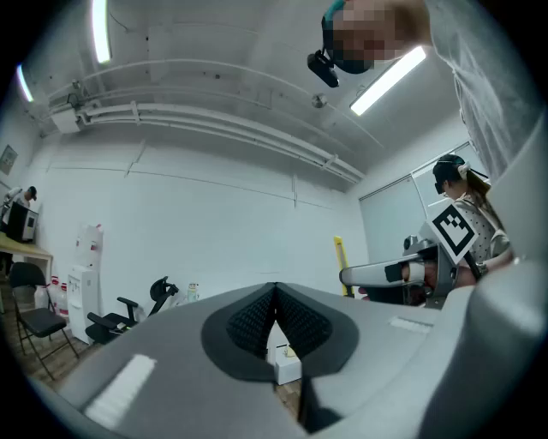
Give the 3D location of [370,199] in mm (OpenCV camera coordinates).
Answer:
(1792, -358, 2072)

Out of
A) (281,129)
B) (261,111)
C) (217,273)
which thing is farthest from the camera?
(281,129)

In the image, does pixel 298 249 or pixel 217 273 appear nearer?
pixel 217 273

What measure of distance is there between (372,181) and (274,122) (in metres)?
2.157

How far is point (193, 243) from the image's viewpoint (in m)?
1.281

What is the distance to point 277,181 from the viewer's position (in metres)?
2.029

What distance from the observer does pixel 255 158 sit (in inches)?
79.20

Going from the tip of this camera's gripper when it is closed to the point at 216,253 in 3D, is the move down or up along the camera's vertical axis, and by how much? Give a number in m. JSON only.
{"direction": "down", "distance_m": 0.337}

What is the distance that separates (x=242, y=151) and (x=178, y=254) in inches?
69.23

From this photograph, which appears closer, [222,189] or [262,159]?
[222,189]

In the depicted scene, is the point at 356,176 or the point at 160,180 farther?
the point at 356,176

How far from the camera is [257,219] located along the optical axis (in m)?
1.674

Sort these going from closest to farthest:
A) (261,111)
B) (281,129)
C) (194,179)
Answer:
(194,179) → (261,111) → (281,129)

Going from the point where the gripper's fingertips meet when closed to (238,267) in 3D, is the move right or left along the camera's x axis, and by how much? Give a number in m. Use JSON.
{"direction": "left", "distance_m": 0.413}

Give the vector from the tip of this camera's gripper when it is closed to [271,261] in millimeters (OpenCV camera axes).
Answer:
(-46, 480, 1460)

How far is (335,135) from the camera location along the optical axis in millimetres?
2346

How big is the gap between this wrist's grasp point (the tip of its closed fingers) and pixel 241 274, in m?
1.451

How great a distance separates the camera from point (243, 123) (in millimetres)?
1362

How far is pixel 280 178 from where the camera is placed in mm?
2065

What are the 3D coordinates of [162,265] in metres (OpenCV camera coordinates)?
(-1.186, 0.498, 1.076)

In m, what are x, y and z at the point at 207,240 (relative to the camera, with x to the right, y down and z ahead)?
(-0.750, 0.249, 1.357)

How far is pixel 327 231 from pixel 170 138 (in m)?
2.993

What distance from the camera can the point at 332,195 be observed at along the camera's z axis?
2463mm

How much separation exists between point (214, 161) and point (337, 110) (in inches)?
74.28

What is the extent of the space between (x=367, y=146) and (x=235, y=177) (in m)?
2.765

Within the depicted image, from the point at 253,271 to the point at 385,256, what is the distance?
2.020 m

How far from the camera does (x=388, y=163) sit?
5.806 feet
